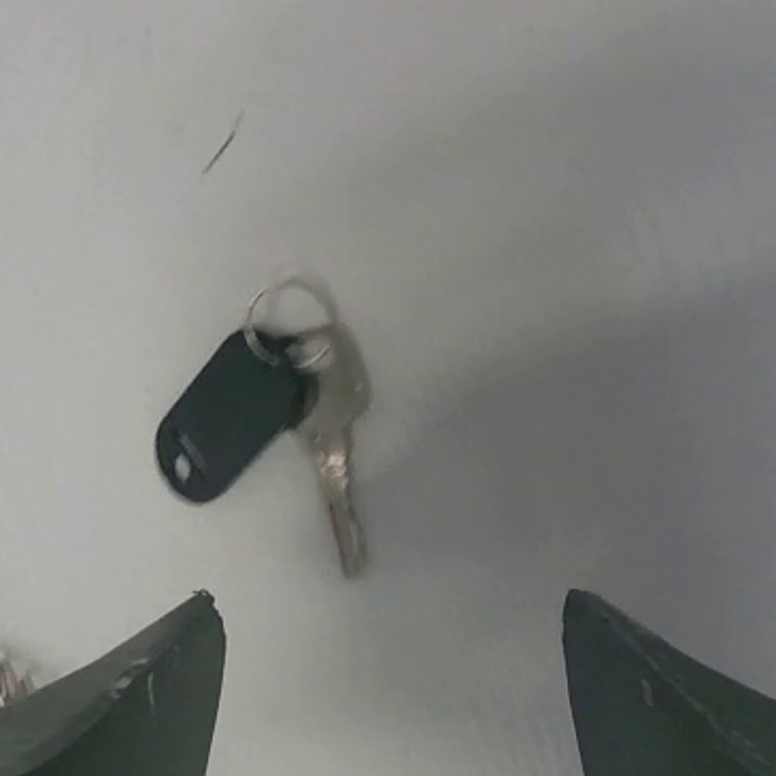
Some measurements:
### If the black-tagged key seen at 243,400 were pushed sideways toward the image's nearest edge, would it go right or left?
left

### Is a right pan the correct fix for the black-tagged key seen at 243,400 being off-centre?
no

